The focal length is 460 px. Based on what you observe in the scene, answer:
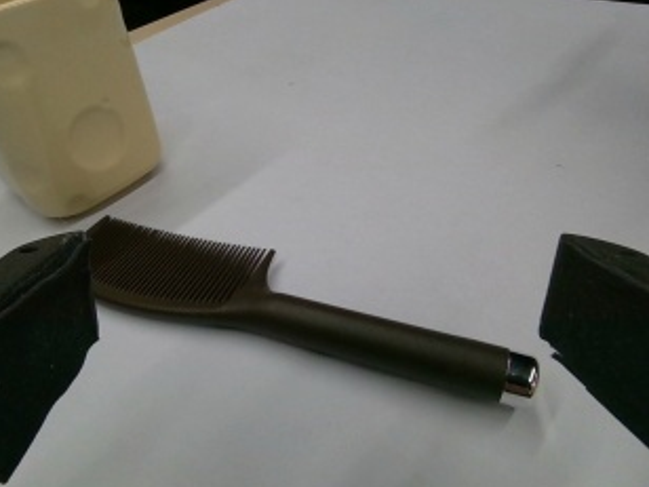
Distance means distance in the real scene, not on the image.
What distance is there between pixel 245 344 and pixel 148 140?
139mm

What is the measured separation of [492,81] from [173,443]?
324 millimetres

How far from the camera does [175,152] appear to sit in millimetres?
291

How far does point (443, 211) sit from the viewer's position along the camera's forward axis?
246mm

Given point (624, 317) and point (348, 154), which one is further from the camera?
point (348, 154)

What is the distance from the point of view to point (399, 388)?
175 mm

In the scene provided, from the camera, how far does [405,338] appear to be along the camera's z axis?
0.554 ft

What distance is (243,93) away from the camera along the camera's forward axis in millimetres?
346

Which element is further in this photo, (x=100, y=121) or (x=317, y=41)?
(x=317, y=41)

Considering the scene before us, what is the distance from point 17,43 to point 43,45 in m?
0.010

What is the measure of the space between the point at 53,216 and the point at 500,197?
242 millimetres

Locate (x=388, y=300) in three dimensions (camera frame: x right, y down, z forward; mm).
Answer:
(28, 25, 205)

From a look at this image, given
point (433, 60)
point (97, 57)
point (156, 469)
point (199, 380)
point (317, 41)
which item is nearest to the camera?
point (156, 469)

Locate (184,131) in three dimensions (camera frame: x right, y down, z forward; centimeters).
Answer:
(-9.7, -7.7, 30.9)

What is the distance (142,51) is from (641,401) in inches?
17.74

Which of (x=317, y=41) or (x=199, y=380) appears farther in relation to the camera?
(x=317, y=41)

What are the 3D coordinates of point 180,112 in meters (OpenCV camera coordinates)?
(-0.106, -0.096, 0.328)

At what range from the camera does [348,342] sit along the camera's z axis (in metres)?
0.173

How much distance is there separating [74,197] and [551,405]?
239 millimetres

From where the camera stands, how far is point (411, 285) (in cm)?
21.0

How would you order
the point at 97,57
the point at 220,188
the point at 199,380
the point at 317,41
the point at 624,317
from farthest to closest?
the point at 317,41 > the point at 220,188 > the point at 97,57 > the point at 199,380 > the point at 624,317

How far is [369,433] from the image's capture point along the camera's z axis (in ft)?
0.534

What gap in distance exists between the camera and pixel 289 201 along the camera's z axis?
25.4 centimetres
